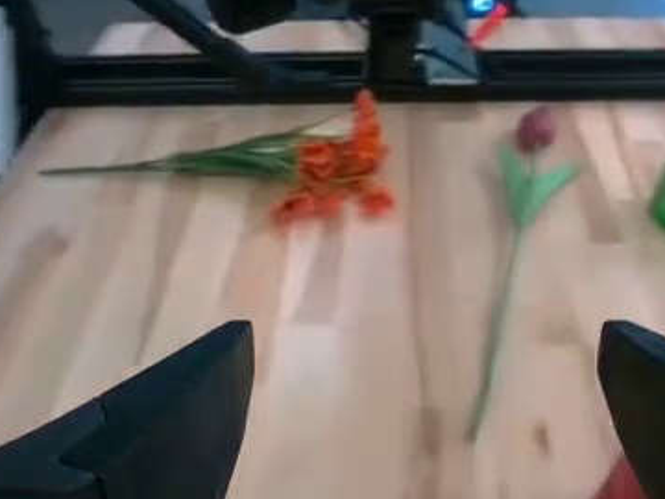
Q1. The point at (132, 348) is how far from the camera?
A1. It's about 42.9cm away.

Q2. The point at (348, 15) is how far from the camera?
A2. It's about 74.7cm away.

Q3. The point at (276, 322) is how far from the camera?
A3. It's about 43.5cm away.

Q4. The point at (377, 56) is how far from the camera?
A4. It's about 59.8cm away.

Q5. The point at (590, 289) is how far from the camera?
A5. It's about 42.9cm away.

